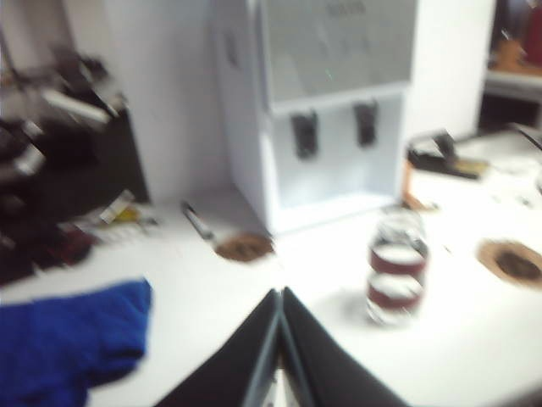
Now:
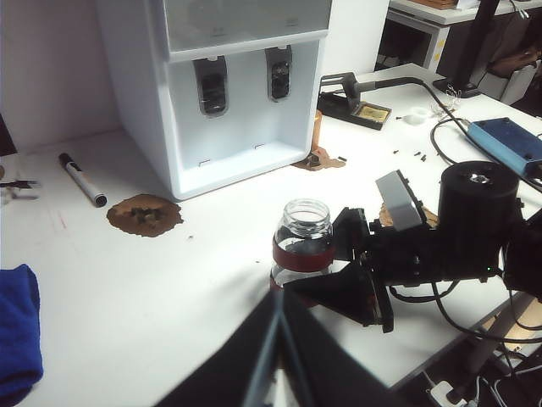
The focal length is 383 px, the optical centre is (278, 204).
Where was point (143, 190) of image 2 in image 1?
[243, 228]
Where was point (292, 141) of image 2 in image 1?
[380, 187]
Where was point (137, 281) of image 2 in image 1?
[232, 298]
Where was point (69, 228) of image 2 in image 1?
[182, 256]
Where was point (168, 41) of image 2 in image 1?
[269, 94]
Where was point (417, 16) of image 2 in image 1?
[522, 85]
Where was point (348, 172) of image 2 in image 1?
[441, 216]
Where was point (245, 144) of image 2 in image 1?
[335, 190]
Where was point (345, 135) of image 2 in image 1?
[439, 185]
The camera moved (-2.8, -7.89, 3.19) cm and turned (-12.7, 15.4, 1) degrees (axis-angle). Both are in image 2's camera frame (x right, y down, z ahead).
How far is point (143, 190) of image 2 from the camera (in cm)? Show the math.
Match in image 1: (243, 228)
Lens distortion: small
With the camera's turn undone = (243, 228) rotated by (12.7, -15.4, -1) degrees = (132, 142)
Disparity in y = 142 - 190 = -48 px
Pixels from centre = 142 - 204 = -62 px
Depth = (focal length * move down - pixels from centre * move ahead) / disparity = (383 * (-7.89) - (-62) * 3.19) / (-48) = (-3021.87 - (-197.78)) / (-48) = -2824.09 / (-48) = 58.8 cm
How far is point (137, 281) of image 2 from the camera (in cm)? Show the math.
Match in image 1: (232, 298)
Lens distortion: small
With the camera's turn undone = (232, 298) rotated by (12.7, -15.4, -1) degrees = (125, 216)
Disparity in y = 216 - 281 = -65 px
Pixels from centre = 216 - 204 = 12 px
Depth = (focal length * move down - pixels from centre * move ahead) / disparity = (383 * (-7.89) - 12 * 3.19) / (-65) = (-3021.87 - 38.28) / (-65) = -3060.15 / (-65) = 47.1 cm
